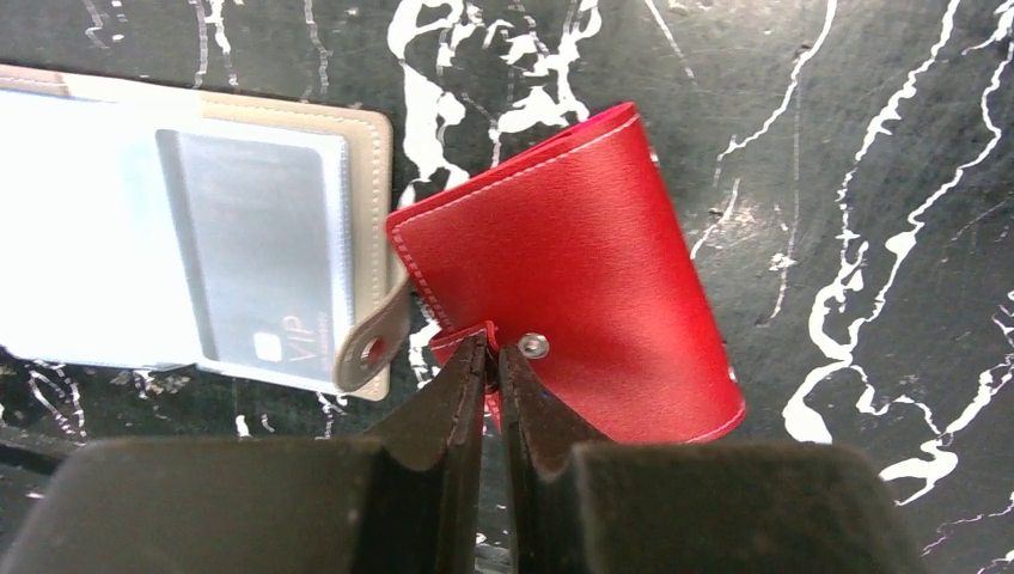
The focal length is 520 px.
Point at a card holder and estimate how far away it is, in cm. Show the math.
Location: (539, 250)
Endpoints: (437, 356), (691, 263)
Size in pixels = sqrt((691 - 437)^2 + (356 - 263)^2) = 270 px
Real size: about 7.6 cm
Distance = focal length * real size / size in pixels = 520 * 7.6 / 270 = 14.6 cm
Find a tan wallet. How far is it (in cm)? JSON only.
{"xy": [367, 179], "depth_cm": 15.5}
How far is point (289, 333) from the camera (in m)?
0.18
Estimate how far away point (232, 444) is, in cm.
3.4
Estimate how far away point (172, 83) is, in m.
0.15
